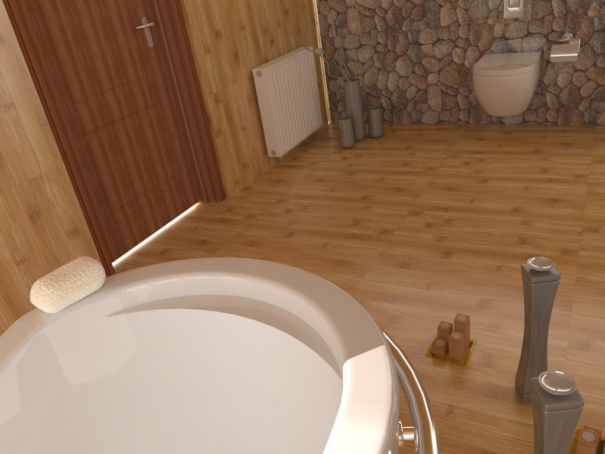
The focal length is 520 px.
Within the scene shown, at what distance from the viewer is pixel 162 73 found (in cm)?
294

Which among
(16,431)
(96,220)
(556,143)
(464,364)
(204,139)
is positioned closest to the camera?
(16,431)

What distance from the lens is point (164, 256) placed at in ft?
9.15

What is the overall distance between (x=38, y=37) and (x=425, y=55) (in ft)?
8.54

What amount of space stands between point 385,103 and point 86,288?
133 inches

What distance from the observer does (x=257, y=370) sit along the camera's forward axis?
1248 millimetres

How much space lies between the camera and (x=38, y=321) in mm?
1127

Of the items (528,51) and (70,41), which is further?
(528,51)

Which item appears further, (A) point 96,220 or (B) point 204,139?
(B) point 204,139

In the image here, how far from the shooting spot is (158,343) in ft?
4.16

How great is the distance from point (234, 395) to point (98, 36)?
2.02 meters

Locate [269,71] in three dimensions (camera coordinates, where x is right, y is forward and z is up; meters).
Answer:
(-0.22, 3.38, 1.00)

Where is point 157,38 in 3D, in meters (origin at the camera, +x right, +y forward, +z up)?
(-0.80, 2.88, 1.04)

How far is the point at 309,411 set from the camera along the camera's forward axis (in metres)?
1.16

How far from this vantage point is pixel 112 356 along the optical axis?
4.06 feet

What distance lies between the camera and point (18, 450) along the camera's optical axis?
3.59ft

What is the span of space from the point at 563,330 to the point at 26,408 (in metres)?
1.68

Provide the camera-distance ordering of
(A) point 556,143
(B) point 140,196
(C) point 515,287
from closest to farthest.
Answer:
(C) point 515,287 < (B) point 140,196 < (A) point 556,143

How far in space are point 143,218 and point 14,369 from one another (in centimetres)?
191

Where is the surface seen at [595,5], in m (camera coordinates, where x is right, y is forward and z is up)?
(1.79, 3.21, 1.36)

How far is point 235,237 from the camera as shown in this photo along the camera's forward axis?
286 cm

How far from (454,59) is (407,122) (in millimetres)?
591

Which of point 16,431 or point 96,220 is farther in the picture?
point 96,220
